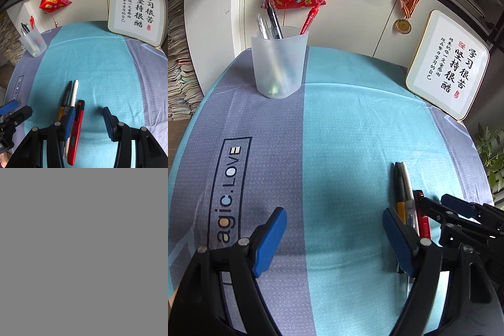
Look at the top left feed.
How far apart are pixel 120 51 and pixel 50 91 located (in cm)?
19.0

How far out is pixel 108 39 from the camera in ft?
0.66

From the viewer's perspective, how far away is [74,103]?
0.14m

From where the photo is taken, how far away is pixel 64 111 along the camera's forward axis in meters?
0.13

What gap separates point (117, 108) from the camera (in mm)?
121

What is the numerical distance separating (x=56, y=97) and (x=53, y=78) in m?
0.05

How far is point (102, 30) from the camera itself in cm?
23.2

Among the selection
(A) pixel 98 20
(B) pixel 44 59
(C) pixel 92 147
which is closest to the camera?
(C) pixel 92 147

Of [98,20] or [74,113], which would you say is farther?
[98,20]

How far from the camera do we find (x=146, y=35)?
0.525ft

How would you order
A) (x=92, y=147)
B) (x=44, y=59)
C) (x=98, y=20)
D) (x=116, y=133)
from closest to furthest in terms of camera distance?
1. (x=116, y=133)
2. (x=92, y=147)
3. (x=44, y=59)
4. (x=98, y=20)

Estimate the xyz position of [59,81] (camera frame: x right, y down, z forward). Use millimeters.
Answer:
(-54, -6, 168)

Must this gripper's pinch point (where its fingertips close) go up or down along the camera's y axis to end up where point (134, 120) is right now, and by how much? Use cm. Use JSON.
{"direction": "down", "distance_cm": 1.8}

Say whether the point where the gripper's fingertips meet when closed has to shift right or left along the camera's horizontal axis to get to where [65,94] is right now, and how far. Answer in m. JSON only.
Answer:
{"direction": "left", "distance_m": 0.045}

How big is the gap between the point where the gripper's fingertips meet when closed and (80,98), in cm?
2.9

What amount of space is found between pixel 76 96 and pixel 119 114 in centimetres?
8.1

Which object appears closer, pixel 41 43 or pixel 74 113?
pixel 74 113

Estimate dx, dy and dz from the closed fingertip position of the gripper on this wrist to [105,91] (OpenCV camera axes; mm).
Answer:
(29, -30, 12)

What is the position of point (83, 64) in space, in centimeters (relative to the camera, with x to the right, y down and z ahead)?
(-0.2, -4.5, 17.6)

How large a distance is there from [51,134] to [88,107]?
0.269 feet

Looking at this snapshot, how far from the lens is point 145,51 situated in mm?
163

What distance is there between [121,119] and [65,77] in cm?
13.4

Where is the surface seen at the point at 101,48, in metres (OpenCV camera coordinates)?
(0.044, -0.092, 0.189)

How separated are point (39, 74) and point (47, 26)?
0.59 meters

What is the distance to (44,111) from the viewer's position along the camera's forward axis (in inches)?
5.61

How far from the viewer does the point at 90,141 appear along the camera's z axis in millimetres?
104

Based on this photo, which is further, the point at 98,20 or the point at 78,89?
the point at 98,20
